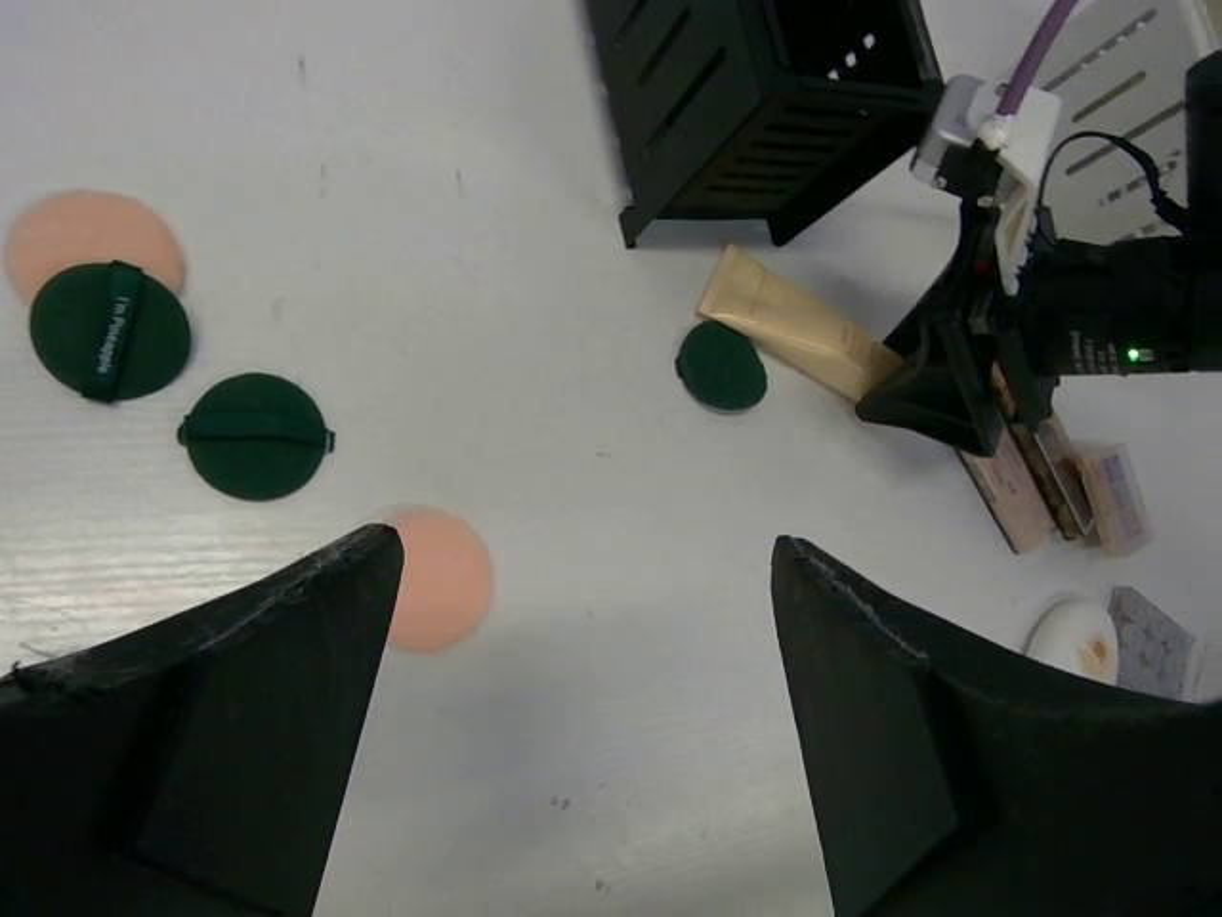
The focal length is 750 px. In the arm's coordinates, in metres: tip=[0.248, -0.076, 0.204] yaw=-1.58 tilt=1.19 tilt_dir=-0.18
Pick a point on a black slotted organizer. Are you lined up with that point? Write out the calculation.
Black slotted organizer: at (757, 109)
Going straight down, the gripper lands at: (416, 614)
Offset right in the image: about 0.097 m
Offset up in the image: about 0.194 m
Image right, in the arm's axes = (cos(yaw), sin(yaw)) = (cos(-1.58), sin(-1.58)) = (-0.009, -1.000)
Image up, in the arm's axes = (-sin(yaw), cos(yaw)) = (1.000, -0.009)
Move = offset right * image right + offset up * image up = 0.097 * (-0.009, -1.000) + 0.194 * (1.000, -0.009) = (0.193, -0.099) m
New position = tip + move = (0.248, -0.076) + (0.193, -0.099) = (0.441, -0.175) m
Length of the move = sqrt(0.193^2 + (-0.099)^2) = 0.217 m
Lined up (within 0.02 m)? 0.217 >= 0.02, so no
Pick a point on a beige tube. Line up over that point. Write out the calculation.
Beige tube: at (795, 325)
Going straight down, the gripper lands at: (416, 614)
Offset right in the image: about 0.188 m
Offset up in the image: about 0.163 m
Image right, in the arm's axes = (cos(yaw), sin(yaw)) = (cos(-1.58), sin(-1.58)) = (-0.009, -1.000)
Image up, in the arm's axes = (-sin(yaw), cos(yaw)) = (1.000, -0.009)
Move = offset right * image right + offset up * image up = 0.188 * (-0.009, -1.000) + 0.163 * (1.000, -0.009) = (0.161, -0.189) m
New position = tip + move = (0.248, -0.076) + (0.161, -0.189) = (0.409, -0.265) m
Length of the move = sqrt(0.161^2 + (-0.189)^2) = 0.248 m
Lined up already (within 0.02 m)? 0.248 >= 0.02, so no
